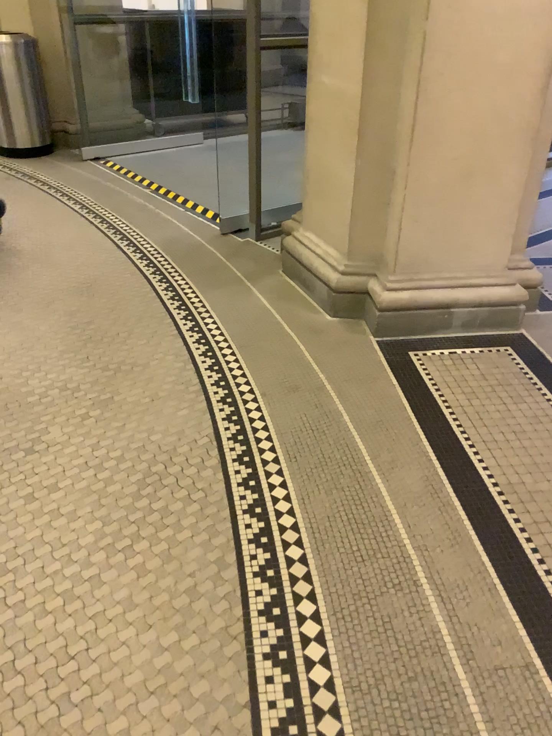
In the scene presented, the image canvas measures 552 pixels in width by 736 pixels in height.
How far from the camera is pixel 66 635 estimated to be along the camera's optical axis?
155 cm

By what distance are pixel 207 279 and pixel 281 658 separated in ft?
7.64

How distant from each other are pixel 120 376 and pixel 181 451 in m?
0.58

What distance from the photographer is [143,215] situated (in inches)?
172

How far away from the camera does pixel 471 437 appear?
2.26 metres

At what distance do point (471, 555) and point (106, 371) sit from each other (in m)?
1.63

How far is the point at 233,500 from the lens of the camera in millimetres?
1959

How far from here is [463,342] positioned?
9.52ft

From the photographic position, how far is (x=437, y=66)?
239cm

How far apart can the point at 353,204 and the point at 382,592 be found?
6.05 ft

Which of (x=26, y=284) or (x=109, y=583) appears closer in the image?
(x=109, y=583)

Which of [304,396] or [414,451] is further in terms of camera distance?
[304,396]

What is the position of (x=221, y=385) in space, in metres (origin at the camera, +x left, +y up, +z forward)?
(0.22, -0.10, 2.53)

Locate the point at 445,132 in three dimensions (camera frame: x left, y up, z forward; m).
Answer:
(-0.71, 0.94, 2.52)

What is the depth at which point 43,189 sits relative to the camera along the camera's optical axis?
4.87 meters

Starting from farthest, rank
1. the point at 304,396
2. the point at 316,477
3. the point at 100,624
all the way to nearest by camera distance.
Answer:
the point at 304,396
the point at 316,477
the point at 100,624

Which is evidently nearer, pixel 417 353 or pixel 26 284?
pixel 417 353

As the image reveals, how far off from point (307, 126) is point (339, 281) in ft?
2.57

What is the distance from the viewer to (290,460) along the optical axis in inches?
84.1

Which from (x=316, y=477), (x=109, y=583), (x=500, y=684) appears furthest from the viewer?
(x=316, y=477)

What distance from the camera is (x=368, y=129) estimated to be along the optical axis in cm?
270

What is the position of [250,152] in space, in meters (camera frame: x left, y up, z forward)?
(0.15, 1.28, 3.76)

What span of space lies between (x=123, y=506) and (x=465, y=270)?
6.16ft
